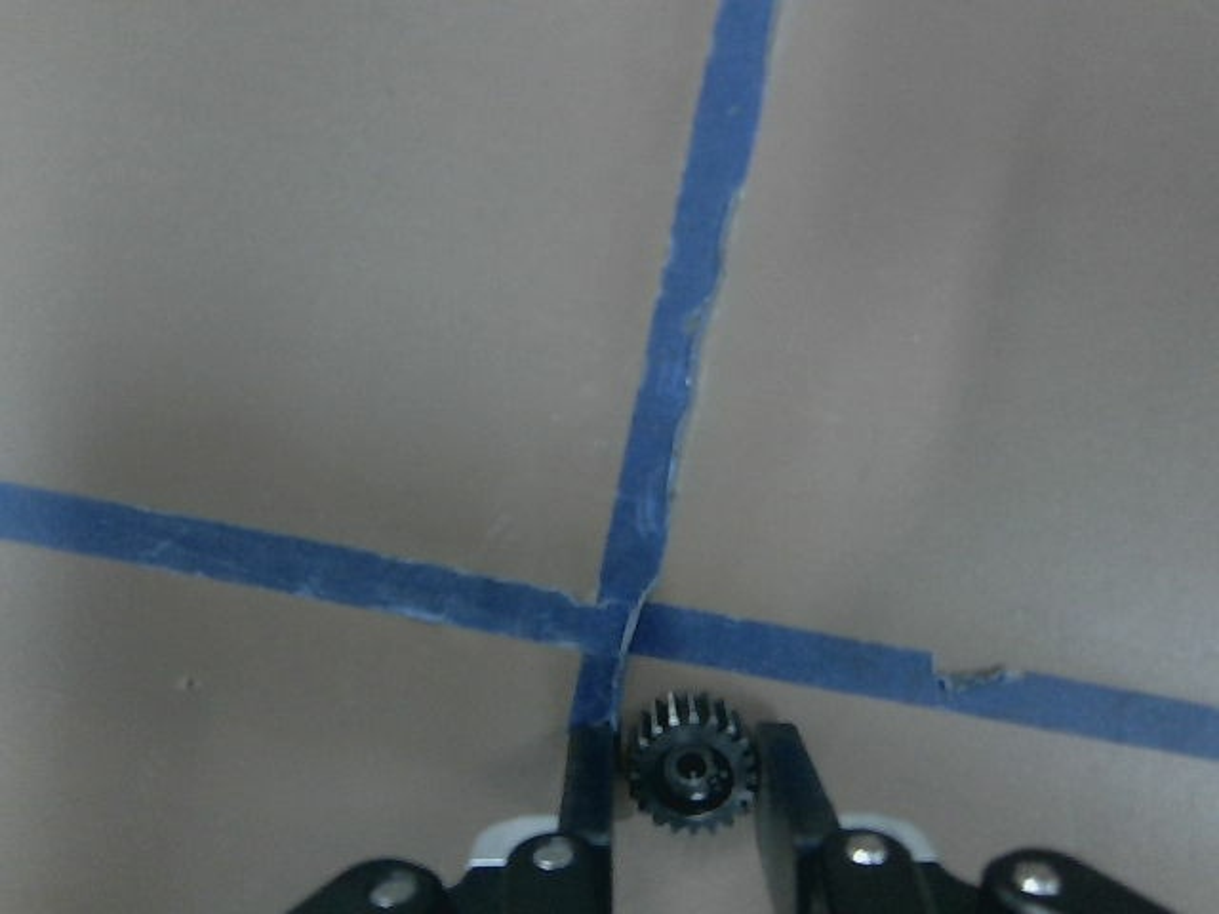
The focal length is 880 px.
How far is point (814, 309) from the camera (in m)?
0.143
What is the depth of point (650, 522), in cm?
14.8
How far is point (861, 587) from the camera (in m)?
0.151
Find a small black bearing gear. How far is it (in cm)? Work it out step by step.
Pixel: (692, 766)
Opposite edges: (692, 697), (692, 831)
Size in pixels = 831 - 697 = 134 px
Real size ≈ 2.1 cm
Depth = focal length * real size / size in pixels = 880 * 2.1 / 134 = 13.8 cm
